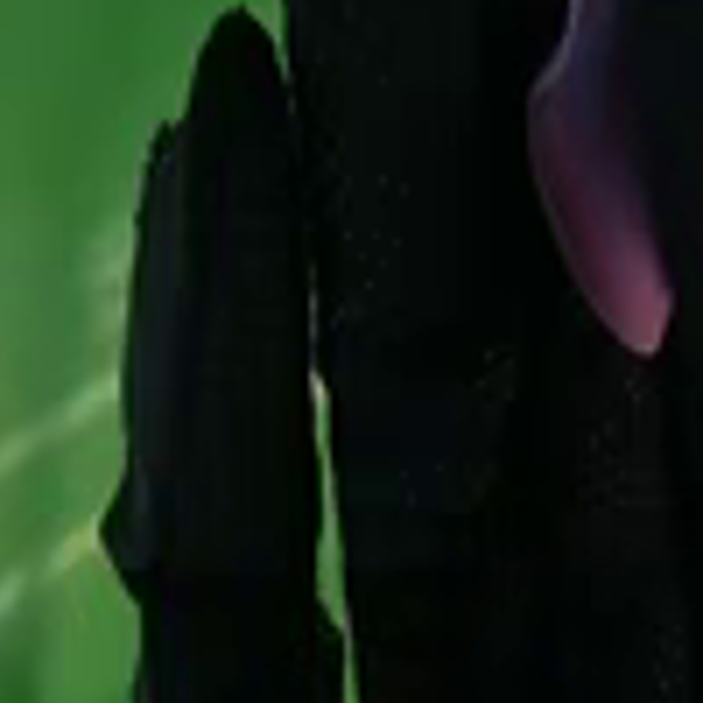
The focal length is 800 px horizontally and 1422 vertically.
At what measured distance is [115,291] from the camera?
49.30 inches

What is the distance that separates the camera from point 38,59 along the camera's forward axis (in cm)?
118.3

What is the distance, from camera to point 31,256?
4.005 feet

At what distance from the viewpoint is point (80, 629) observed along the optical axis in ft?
4.286

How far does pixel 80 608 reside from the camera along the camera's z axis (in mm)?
1303

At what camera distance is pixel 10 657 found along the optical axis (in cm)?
128.3

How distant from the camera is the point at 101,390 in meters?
1.268

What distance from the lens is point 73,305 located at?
1244mm
